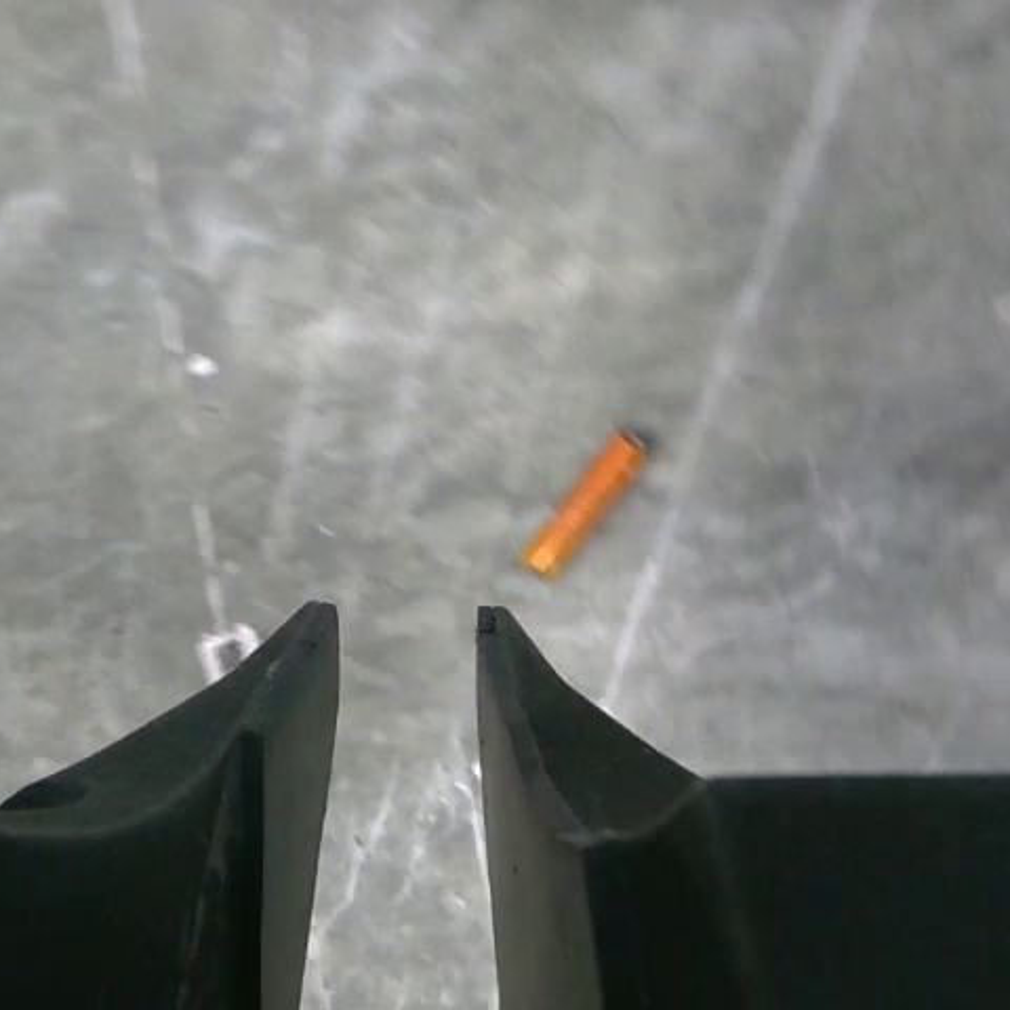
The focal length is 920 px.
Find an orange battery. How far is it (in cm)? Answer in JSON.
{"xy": [609, 474], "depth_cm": 22.1}
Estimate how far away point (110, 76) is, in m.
0.256
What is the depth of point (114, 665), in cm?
30.9
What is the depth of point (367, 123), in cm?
23.0
